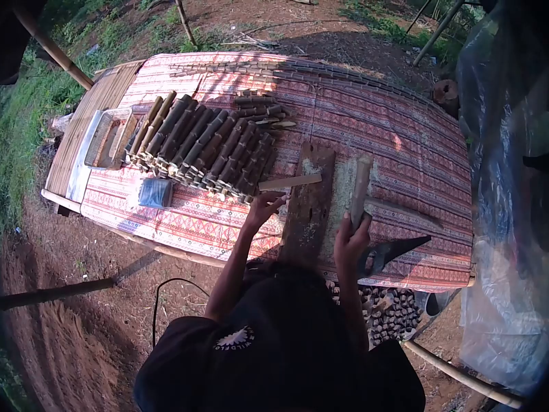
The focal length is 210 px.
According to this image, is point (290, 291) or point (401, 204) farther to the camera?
point (401, 204)

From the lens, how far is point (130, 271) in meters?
1.404

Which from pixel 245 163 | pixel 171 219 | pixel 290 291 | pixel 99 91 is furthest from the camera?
pixel 99 91

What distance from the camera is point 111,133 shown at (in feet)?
2.405

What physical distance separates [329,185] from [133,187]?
2.401ft

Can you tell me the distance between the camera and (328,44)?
2.087 m

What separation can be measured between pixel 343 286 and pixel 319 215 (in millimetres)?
289

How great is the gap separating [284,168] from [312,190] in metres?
0.123

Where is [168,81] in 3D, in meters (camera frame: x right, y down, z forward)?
(-0.507, -0.606, 0.790)

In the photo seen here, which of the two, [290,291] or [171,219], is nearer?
[290,291]

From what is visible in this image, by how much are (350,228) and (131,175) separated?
80.8 cm

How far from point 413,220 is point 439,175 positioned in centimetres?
28.3

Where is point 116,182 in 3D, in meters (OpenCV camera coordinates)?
(-0.667, -0.100, 0.707)

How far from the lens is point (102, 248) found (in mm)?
1430

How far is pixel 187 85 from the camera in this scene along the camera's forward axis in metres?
0.786

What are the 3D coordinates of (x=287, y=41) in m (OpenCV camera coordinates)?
(0.182, -2.048, 2.025)

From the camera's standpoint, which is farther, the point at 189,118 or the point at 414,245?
the point at 414,245

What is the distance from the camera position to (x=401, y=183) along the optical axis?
716 millimetres

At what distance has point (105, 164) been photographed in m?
0.723

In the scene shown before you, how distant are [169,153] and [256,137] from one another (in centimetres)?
26.6

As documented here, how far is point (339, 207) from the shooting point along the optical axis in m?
0.691

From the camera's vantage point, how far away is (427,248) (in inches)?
26.83

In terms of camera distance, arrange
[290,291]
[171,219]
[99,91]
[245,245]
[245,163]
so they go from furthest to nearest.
[99,91], [171,219], [245,163], [245,245], [290,291]
